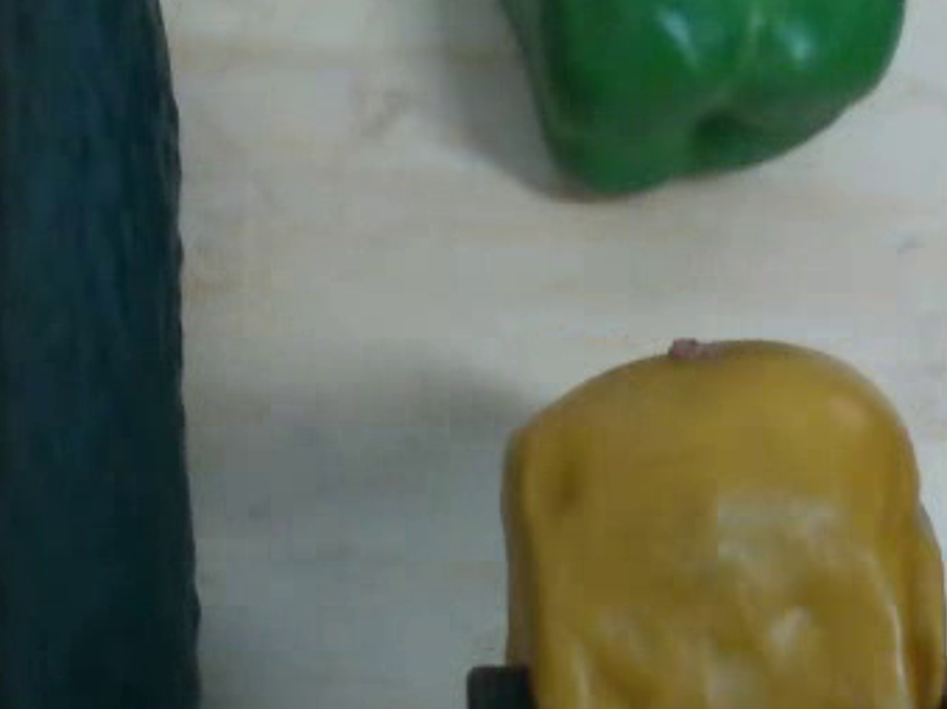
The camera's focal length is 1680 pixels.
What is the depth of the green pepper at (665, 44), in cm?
28.7
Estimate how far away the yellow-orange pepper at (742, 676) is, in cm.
18.3
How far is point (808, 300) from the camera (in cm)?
32.1
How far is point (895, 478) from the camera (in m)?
0.188
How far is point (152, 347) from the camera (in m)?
0.292
